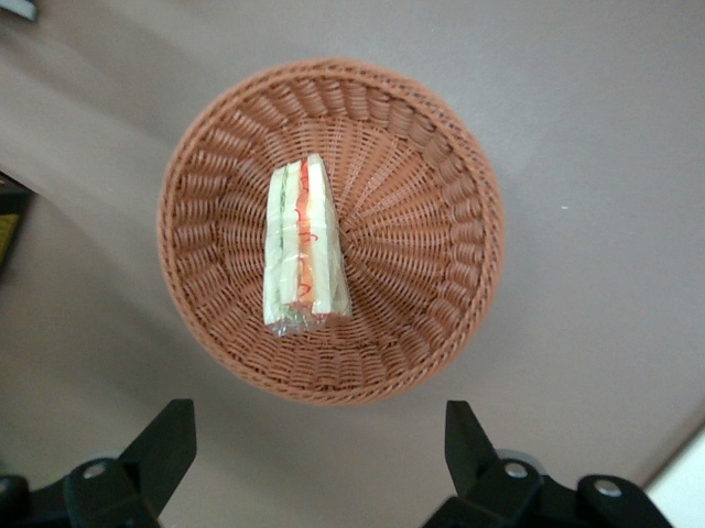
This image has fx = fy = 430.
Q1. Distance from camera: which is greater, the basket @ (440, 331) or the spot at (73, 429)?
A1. the spot at (73, 429)

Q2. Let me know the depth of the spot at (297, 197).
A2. about 344 millimetres

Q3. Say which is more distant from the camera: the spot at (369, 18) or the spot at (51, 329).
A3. the spot at (51, 329)

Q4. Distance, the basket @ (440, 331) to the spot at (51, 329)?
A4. about 414 millimetres

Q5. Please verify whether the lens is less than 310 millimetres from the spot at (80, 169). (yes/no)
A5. no

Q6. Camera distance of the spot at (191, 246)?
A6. about 389 millimetres

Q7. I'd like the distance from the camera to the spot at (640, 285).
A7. about 397 millimetres

